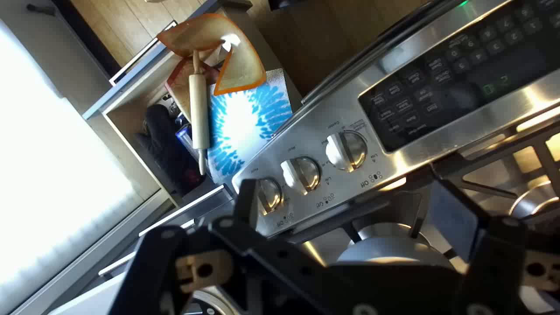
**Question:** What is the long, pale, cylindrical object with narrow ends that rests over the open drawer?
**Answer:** It is a rolling pin.

**Question:** Is the point at (393,253) less than 0.7 m away from where the picture was taken? True or false?
**Answer:** true

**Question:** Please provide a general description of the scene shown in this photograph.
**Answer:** The photograph shows a kitchen seen from above at an angle, with a stainless steel stove beside an open drawer that holds several items. Dark gripper parts extend across the bottom of the view, and a wood-toned floor is visible at the top.

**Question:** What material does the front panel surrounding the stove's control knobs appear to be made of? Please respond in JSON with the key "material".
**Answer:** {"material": "metal"}

**Question:** Work out whether the rolling pin at (200,111) or pixel (319,162) is the more distant one.
**Answer:** the rolling pin at (200,111)

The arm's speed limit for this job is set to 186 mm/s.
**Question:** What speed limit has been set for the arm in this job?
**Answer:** 186 mm/s

**Question:** I want to know how far pixel (80,32) is from the camera. [meters]
**Answer:** 1.400 m

